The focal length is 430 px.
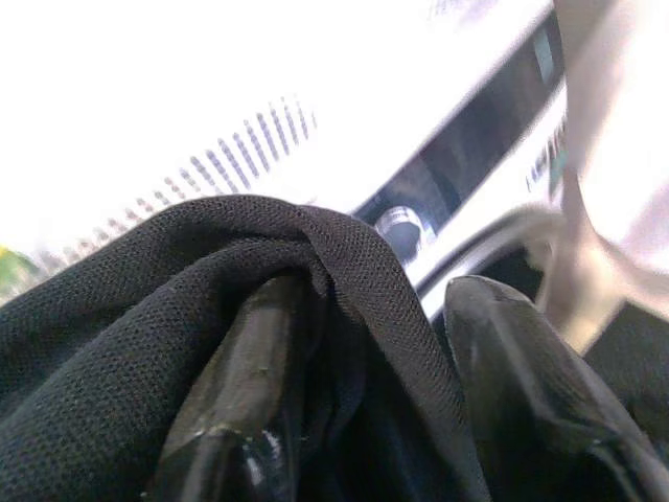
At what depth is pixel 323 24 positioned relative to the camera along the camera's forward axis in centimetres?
20.0

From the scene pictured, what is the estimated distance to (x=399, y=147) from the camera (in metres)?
0.323

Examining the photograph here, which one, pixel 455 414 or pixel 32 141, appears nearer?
pixel 455 414

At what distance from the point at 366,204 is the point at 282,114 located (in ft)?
0.397

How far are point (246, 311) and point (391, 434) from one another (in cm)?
4.6

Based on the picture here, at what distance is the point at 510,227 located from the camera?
45.1cm

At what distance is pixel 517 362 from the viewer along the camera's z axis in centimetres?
6.5

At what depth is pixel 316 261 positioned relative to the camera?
95 millimetres

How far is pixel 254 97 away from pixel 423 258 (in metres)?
0.230

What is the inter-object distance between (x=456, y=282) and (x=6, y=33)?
0.153m

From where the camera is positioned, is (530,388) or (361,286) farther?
(361,286)

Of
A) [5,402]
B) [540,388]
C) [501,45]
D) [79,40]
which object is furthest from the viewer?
[501,45]

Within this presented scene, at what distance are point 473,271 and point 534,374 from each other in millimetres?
388

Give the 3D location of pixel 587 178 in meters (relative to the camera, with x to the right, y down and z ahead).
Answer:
(0.324, -0.091, 0.546)

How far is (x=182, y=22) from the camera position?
15.7 cm

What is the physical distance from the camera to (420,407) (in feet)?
0.288

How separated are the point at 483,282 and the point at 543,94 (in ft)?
1.232

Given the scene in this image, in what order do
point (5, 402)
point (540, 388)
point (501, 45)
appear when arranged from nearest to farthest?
point (540, 388), point (5, 402), point (501, 45)

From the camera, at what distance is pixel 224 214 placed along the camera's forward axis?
0.092 meters

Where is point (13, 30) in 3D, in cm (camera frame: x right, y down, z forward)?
(-10.0, -6.7, 13.1)

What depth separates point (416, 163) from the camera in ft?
1.113

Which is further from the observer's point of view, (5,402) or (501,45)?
(501,45)

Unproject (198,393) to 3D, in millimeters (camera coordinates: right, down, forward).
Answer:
(-21, 22, 64)
